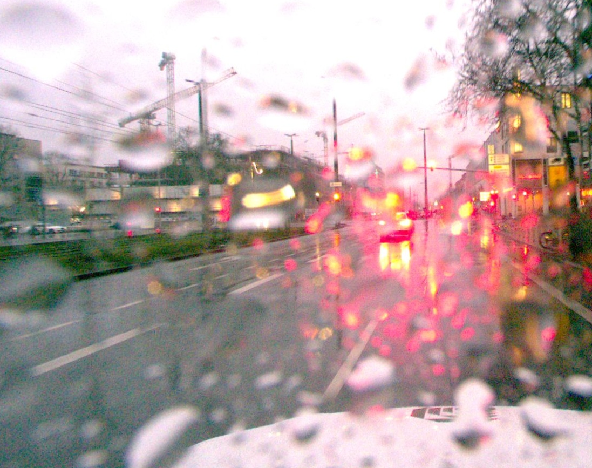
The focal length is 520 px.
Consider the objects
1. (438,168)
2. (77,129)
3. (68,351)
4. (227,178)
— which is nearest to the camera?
(68,351)

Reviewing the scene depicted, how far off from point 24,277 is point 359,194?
39.3 m

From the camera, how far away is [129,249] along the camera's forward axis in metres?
24.7

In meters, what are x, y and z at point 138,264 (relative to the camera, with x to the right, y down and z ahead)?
(-4.27, 0.83, 17.18)

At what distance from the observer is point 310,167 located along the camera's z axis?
170ft

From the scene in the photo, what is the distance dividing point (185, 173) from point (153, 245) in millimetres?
23159

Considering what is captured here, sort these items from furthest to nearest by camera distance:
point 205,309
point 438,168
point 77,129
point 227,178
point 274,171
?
point 438,168, point 274,171, point 227,178, point 77,129, point 205,309

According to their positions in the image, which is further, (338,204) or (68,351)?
(338,204)

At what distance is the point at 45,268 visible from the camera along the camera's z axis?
56.2 ft

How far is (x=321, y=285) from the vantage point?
52042 mm

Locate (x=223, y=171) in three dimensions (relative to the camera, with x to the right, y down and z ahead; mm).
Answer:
(-3214, -3034, 27385)

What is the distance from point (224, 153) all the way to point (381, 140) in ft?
87.5

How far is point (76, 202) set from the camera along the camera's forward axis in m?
57.8

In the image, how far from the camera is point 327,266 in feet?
171

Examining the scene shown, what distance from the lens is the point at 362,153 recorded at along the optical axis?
51.0m

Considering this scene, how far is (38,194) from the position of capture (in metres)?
62.7

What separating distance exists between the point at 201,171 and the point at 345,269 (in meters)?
31.0

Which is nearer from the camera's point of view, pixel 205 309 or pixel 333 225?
pixel 205 309

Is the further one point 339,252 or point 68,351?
point 339,252

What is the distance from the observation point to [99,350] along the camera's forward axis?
7068 mm

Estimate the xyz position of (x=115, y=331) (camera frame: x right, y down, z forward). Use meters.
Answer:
(-2.12, 1.18, 7.54)

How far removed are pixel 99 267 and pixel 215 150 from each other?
11924 millimetres

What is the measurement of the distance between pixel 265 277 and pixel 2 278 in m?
5.94
